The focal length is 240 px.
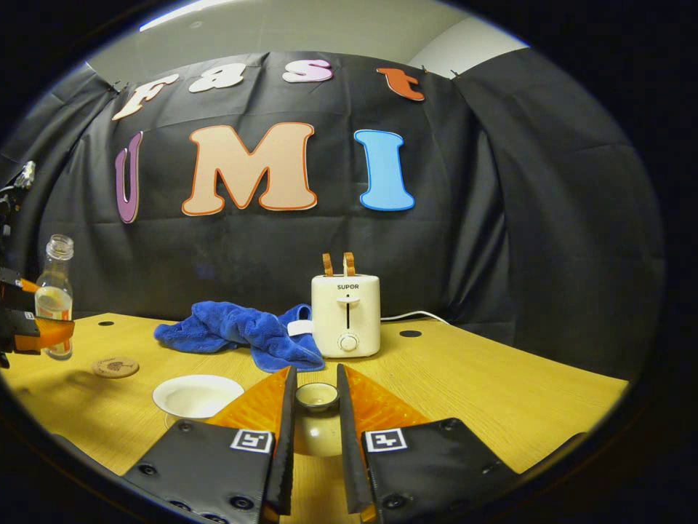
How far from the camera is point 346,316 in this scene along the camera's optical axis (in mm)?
412

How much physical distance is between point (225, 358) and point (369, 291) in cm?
32.3

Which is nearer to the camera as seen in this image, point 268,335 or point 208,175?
point 268,335

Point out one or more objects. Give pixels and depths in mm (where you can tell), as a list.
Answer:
- bottle (54, 290)
- crumpled blue cloth (243, 331): 400 mm
- wooden table (509, 392)
- round coaster (115, 366)
- teacup lid (318, 397): 113 mm
- white toaster (346, 315): 412 mm

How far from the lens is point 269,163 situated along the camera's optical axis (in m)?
0.589

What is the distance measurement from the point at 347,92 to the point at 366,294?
0.813m

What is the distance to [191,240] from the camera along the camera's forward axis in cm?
55.0

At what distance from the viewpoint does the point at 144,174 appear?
47.7cm

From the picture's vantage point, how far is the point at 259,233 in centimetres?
59.7

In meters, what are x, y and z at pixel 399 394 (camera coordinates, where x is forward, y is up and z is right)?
(0.275, -0.208, 0.077)

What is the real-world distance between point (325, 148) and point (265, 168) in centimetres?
19.6

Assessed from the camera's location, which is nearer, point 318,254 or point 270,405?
point 270,405

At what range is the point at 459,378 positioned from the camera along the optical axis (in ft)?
0.977

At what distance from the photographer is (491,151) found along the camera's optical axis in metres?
0.644

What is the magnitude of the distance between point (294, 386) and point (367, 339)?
1.040ft

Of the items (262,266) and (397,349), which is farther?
(262,266)

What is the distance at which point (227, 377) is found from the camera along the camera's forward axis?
30.5cm

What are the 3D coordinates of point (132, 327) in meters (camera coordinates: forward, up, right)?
(0.421, -0.210, -0.599)
